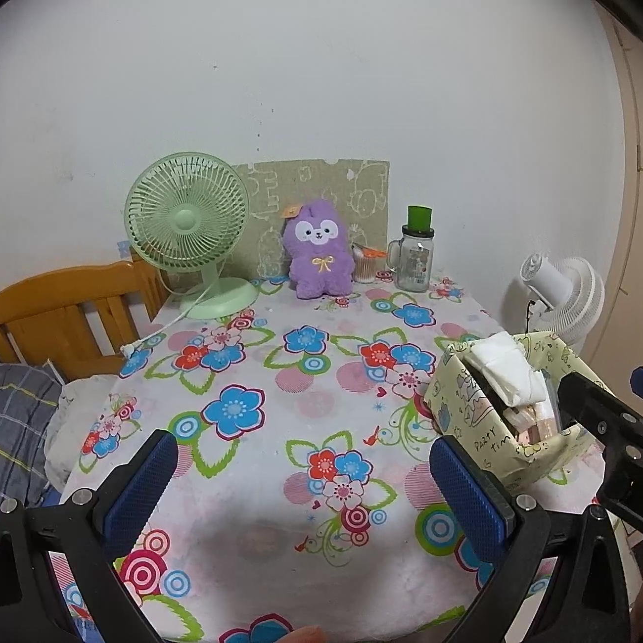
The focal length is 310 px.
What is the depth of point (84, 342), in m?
0.75
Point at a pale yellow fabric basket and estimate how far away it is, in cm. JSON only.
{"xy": [491, 436], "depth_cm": 21.9}
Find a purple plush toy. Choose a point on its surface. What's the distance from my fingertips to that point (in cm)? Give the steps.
Where the fingertips would meet: at (301, 425), depth ≈ 13.1 cm
Purple plush toy: at (320, 254), depth ≈ 59.7 cm
Forward = object depth − fingertip depth = 59.7 − 13.1 = 46.6 cm
Right of the fingertips ≈ 3.7 cm
Down from the fingertips ≈ -21.9 cm
Total distance = √(forward² + right² + down²) = √(46.6² + 3.7² + (-21.9)²) = 51.6 cm
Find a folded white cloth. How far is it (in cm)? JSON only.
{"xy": [503, 369], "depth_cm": 25.2}
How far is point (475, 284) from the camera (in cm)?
79.5
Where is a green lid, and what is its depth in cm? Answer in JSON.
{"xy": [420, 218], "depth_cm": 55.4}
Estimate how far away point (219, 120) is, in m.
0.52
